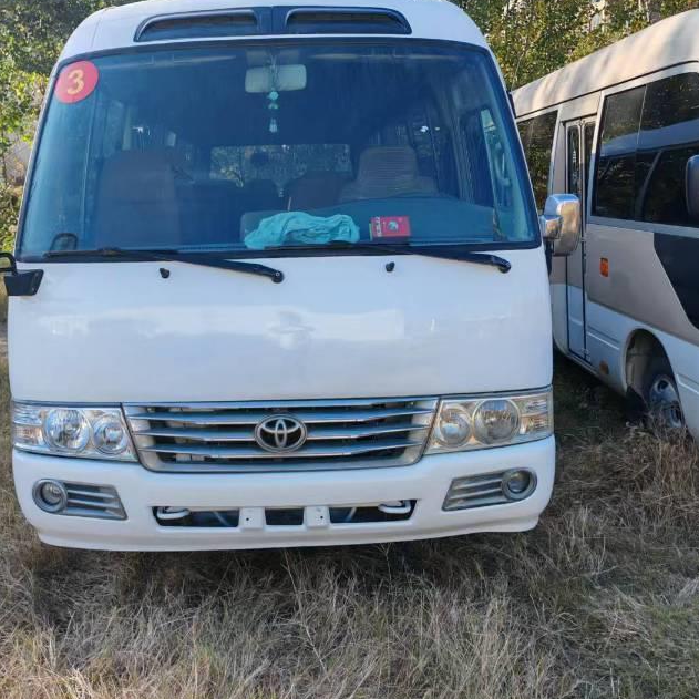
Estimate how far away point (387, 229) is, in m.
3.78
